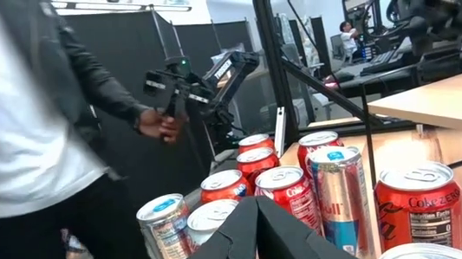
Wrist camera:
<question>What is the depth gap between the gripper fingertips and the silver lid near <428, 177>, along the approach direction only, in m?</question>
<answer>Approximately 0.115 m.</answer>
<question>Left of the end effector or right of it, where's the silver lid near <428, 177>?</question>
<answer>Right.</answer>
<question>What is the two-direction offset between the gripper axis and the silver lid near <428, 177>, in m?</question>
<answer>Right by 0.151 m and down by 0.040 m.</answer>
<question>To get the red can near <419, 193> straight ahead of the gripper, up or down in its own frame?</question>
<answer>Down.</answer>
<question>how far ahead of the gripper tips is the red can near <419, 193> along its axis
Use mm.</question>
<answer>Approximately 101 mm.</answer>
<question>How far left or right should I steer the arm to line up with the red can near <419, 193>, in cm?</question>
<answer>Right by 13.6 cm.</answer>
